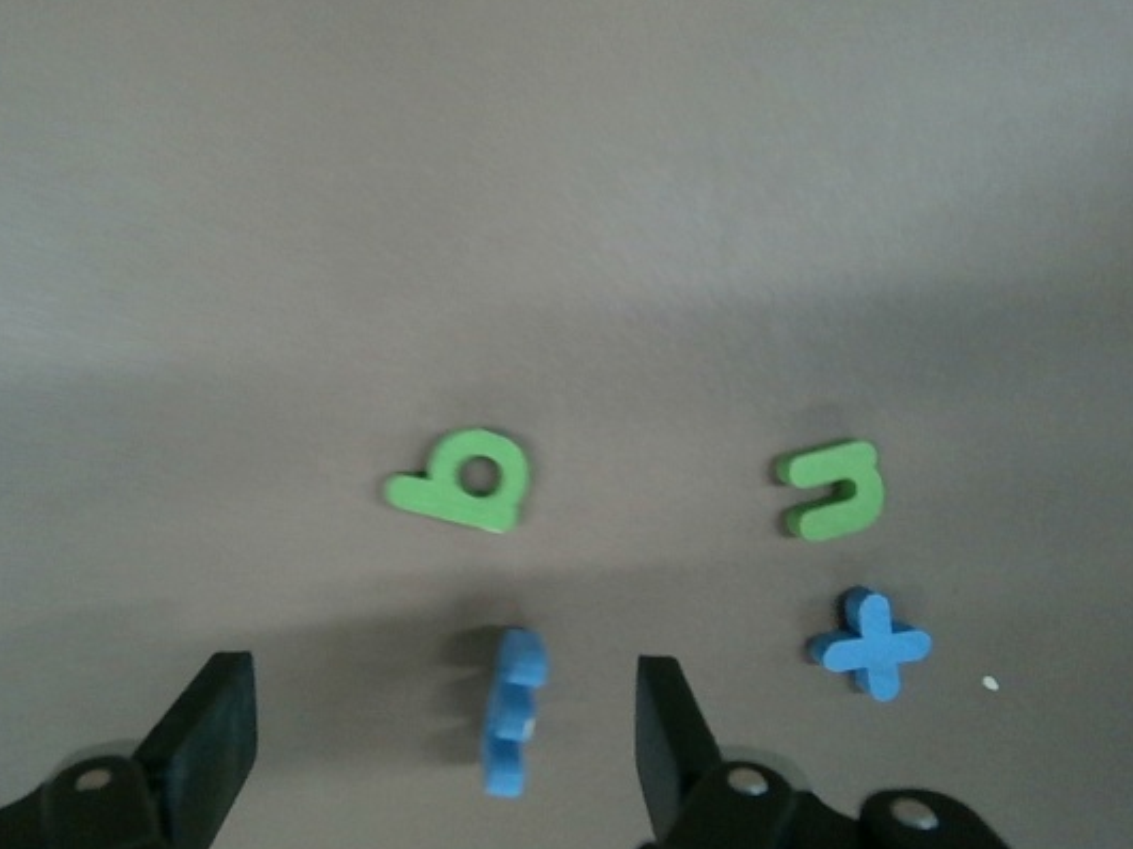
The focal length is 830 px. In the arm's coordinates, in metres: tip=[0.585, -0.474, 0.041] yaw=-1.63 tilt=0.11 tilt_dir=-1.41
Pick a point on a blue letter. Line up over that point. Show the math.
Blue letter: at (511, 711)
Spot straight below the gripper: (436, 636)
Offset right in the image ≈ 0.016 m
Offset up in the image ≈ -0.012 m
Image right, in the arm's axes = (cos(yaw), sin(yaw)) = (cos(-1.63), sin(-1.63)) = (-0.059, -0.998)
Image up, in the arm's axes = (-sin(yaw), cos(yaw)) = (0.998, -0.059)
Move = offset right * image right + offset up * image up = 0.016 * (-0.059, -0.998) + (-0.012) * (0.998, -0.059) = (-0.013, -0.015) m
Goal = tip + move = (0.585, -0.474) + (-0.013, -0.015) = (0.572, -0.489) m
Distance to move = sqrt((-0.013)^2 + (-0.015)^2) = 0.01985 m
Lined up to begin with (within 0.02 m)? 0.01985 < 0.02, so yes
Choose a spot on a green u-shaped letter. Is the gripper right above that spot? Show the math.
Green u-shaped letter: at (867, 489)
Spot straight below the gripper: (436, 636)
Offset right in the image ≈ 0.110 m
Offset up in the image ≈ 0.035 m
Image right, in the arm's axes = (cos(yaw), sin(yaw)) = (cos(-1.63), sin(-1.63)) = (-0.059, -0.998)
Image up, in the arm's axes = (-sin(yaw), cos(yaw)) = (0.998, -0.059)
Move = offset right * image right + offset up * image up = 0.110 * (-0.059, -0.998) + 0.035 * (0.998, -0.059) = (0.028, -0.112) m
Goal = tip + move = (0.585, -0.474) + (0.028, -0.112) = (0.613, -0.586) m
Distance to move = sqrt(0.028^2 + (-0.112)^2) = 0.115 m
Lined up (within 0.02 m)? 0.115 >= 0.02, so no
